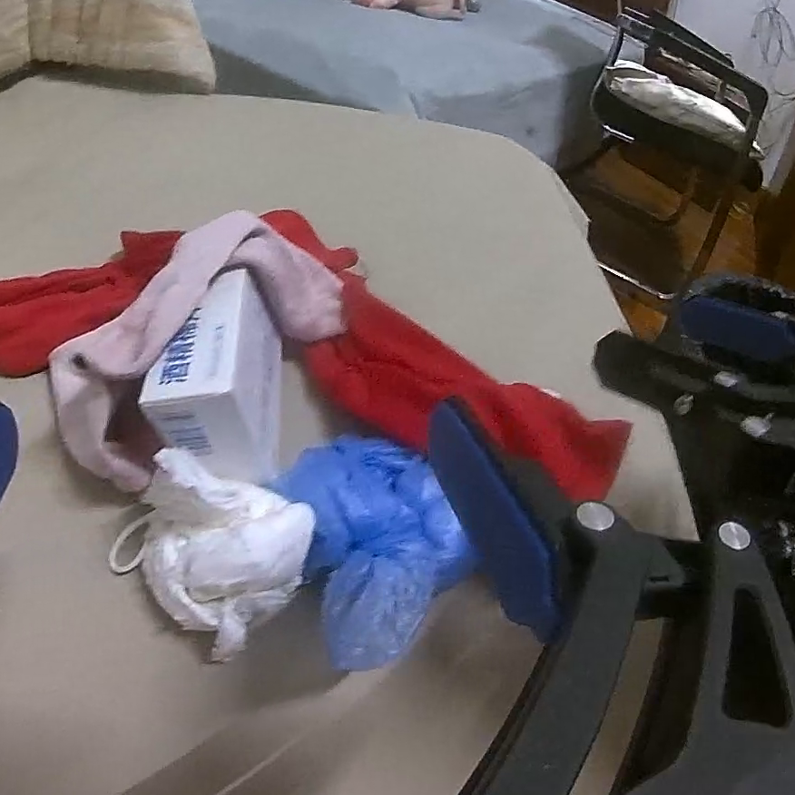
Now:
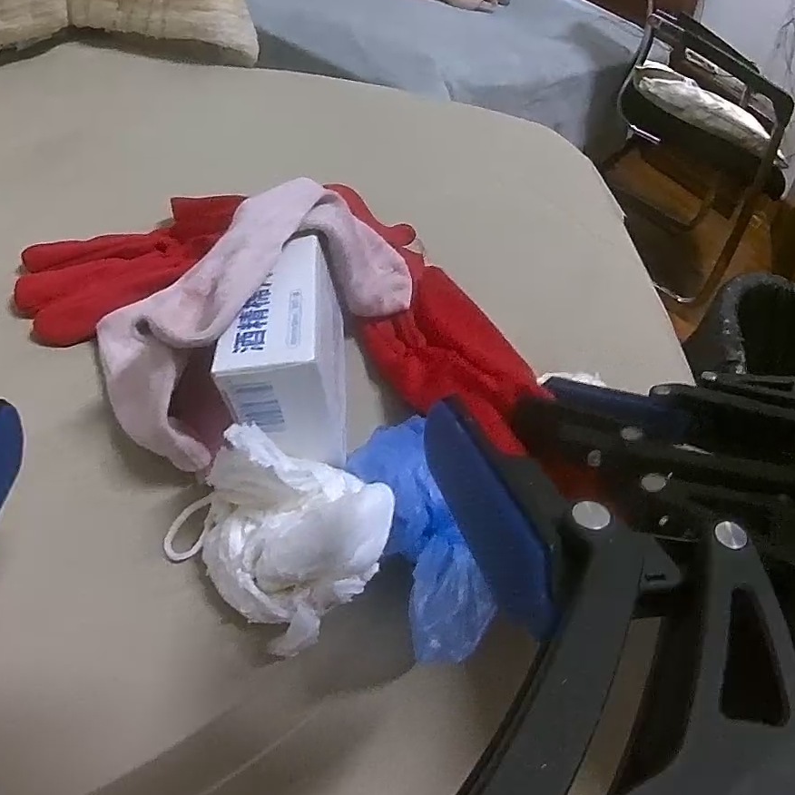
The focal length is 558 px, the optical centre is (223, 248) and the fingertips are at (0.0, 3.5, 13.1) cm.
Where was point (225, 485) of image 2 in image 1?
[161, 504]
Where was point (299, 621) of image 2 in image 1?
[225, 628]
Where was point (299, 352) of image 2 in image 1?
[218, 383]
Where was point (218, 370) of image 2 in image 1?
[145, 401]
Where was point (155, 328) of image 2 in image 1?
[90, 363]
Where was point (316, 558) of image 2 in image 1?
[240, 571]
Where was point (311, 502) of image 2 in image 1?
[237, 519]
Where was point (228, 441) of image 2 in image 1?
[158, 464]
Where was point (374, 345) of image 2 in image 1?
[315, 365]
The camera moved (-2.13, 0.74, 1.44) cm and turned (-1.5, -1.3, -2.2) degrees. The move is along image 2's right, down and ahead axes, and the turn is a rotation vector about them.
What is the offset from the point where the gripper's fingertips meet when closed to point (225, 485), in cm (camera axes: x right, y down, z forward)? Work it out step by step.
In image 1: (161, 504)
Lens distortion: too large to triangulate
Depth by eye ≈ 15.9 cm
Right of the camera ≈ 0.0 cm
Down from the camera ≈ 7.2 cm
From the fingertips = (right, down, depth) - fingertips = (0.0, 7.2, 15.9) - (0.0, 3.5, 13.1) = (0.0, 3.7, 2.8) cm
If I closed now, would that point be between the fingertips? no
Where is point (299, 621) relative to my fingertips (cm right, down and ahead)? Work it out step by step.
In image 1: (225, 628)
Lens distortion: too large to triangulate
Depth by eye ≈ 13.0 cm
Right of the camera ≈ 2.1 cm
Down from the camera ≈ 10.4 cm
From the fingertips = (right, down, depth) - fingertips = (2.1, 10.4, 13.0) - (0.0, 3.5, 13.1) = (2.1, 6.9, -0.1) cm
If I closed now, would that point be between the fingertips? no
